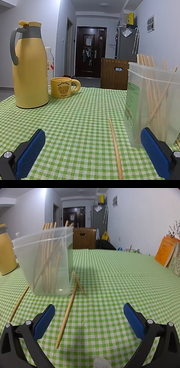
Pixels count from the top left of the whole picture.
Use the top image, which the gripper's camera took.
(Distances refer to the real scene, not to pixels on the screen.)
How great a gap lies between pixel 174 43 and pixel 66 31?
112.08 inches

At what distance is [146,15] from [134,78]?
2.784 meters

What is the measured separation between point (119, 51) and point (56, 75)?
5.589 feet

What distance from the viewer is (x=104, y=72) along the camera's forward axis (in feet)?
4.261

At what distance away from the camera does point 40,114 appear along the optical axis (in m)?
0.357

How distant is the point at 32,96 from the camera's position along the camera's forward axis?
1.262 ft

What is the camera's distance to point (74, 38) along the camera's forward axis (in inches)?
167.28

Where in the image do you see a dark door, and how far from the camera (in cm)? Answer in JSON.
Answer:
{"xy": [91, 51], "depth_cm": 460.3}

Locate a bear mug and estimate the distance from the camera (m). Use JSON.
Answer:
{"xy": [63, 89], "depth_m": 0.504}

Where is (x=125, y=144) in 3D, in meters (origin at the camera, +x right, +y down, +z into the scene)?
(0.083, 0.125, 0.248)

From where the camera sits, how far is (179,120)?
20.7 centimetres

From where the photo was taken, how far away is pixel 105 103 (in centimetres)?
48.5

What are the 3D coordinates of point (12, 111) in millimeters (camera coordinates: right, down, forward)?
(-274, 72, 351)

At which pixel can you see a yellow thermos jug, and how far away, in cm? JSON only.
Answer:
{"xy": [29, 66], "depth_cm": 35.7}

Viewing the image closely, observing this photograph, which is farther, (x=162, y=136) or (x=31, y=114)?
(x=31, y=114)

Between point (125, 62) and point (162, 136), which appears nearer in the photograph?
point (162, 136)

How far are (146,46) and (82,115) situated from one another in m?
2.495

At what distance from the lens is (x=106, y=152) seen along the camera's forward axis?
0.731 ft

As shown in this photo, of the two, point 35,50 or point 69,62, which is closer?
point 35,50

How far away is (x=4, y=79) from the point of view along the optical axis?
2.792 metres
